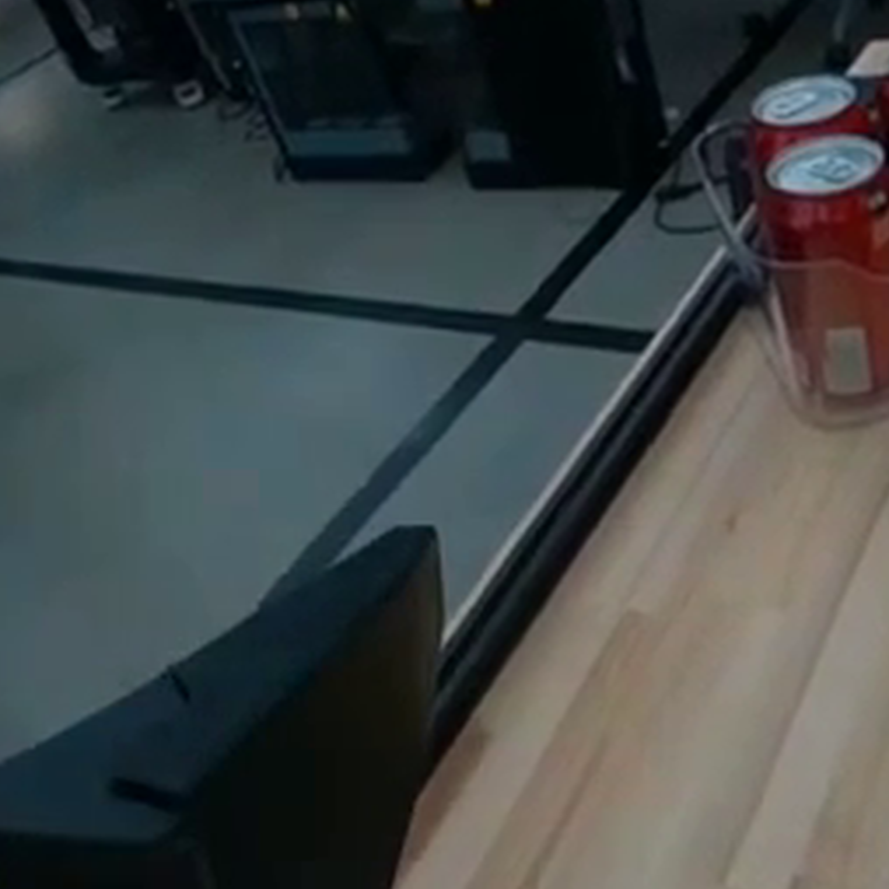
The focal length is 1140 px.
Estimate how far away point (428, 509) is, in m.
1.987
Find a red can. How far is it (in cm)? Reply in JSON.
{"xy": [831, 208], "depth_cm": 51.2}
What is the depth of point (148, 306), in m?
2.899
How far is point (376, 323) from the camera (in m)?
2.551
